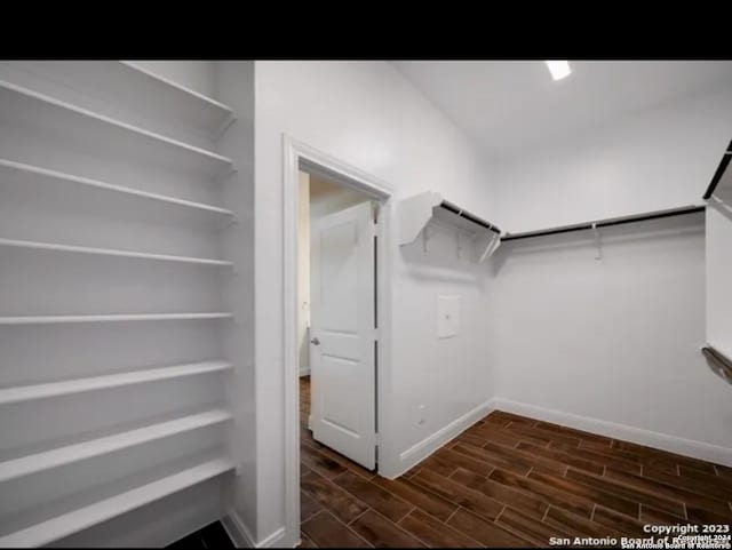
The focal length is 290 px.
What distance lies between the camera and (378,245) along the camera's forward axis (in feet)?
7.05

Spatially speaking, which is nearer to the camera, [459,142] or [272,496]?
[272,496]

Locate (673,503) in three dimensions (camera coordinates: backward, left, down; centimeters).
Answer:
(-173, -182, 135)

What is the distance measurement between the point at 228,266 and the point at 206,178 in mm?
515

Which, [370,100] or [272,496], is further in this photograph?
[370,100]

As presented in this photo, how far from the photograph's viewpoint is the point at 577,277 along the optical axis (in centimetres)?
287

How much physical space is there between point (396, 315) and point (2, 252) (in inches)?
75.8

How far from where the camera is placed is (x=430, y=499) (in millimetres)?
1683

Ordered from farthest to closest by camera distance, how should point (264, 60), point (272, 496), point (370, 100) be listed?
point (370, 100) > point (272, 496) > point (264, 60)

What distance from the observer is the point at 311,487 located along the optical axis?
191 cm

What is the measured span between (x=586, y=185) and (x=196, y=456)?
3.73 metres

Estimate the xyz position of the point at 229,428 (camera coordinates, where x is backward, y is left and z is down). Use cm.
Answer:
(-151, 70, 79)

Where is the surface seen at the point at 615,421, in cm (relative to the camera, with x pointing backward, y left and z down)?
(-263, -225, 132)

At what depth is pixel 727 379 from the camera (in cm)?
152

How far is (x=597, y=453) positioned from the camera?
2.36 meters

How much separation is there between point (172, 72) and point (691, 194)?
3.75m

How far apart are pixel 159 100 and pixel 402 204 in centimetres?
151

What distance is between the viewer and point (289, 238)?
1481 mm

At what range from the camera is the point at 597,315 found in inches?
108

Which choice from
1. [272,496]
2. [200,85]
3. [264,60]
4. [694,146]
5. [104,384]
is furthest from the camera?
[694,146]

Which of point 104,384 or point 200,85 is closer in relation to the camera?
point 104,384

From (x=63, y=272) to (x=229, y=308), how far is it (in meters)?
0.66

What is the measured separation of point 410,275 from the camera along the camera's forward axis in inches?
88.7
